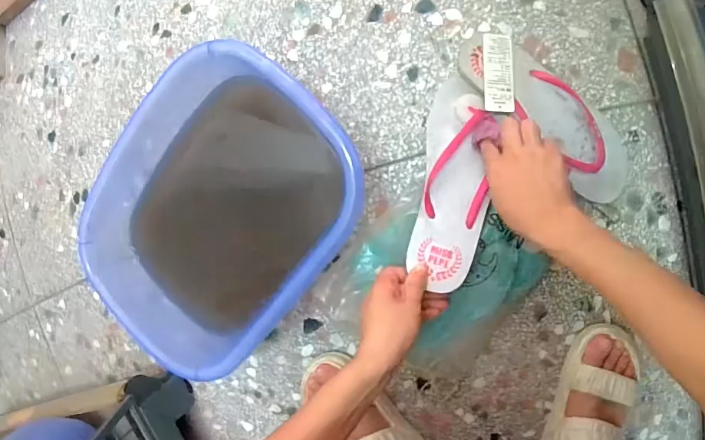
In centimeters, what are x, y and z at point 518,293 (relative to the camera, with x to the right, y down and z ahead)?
(19.0, 8.4, 51.7)

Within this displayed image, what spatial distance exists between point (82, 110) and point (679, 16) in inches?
32.16

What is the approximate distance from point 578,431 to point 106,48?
0.869 m

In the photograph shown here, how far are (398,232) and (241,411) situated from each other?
36.8 cm

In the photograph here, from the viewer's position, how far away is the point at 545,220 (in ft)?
1.299

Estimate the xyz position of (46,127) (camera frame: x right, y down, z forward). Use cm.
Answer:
(-54.5, -17.5, 68.7)

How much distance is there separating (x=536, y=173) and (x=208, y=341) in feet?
1.426

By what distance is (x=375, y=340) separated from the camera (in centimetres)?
42.1

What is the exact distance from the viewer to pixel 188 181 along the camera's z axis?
0.658 meters

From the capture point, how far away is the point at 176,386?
61.3cm

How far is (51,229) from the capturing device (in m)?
0.707

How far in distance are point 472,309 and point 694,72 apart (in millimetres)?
360

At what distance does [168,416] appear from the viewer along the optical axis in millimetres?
583

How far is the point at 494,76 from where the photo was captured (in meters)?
0.496

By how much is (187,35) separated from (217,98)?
0.359 feet

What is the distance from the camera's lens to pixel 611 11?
489 mm

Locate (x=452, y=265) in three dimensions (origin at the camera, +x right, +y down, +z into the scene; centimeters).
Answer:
(10.6, 4.7, 48.9)

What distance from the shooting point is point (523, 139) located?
0.443 metres
